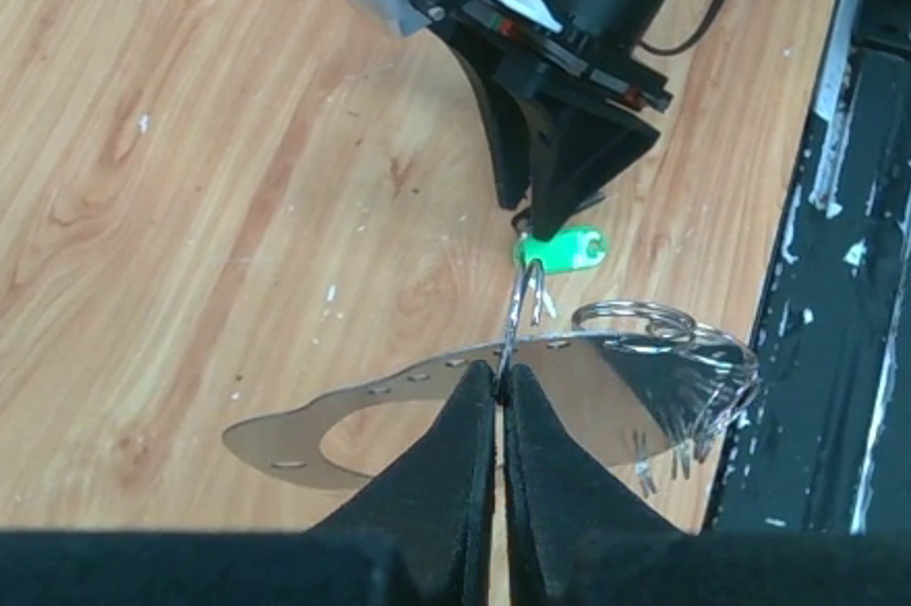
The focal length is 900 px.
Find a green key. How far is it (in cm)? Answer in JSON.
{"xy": [574, 251], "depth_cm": 46.8}
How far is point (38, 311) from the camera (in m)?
0.467
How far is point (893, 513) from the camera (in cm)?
41.9
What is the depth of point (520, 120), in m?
0.424
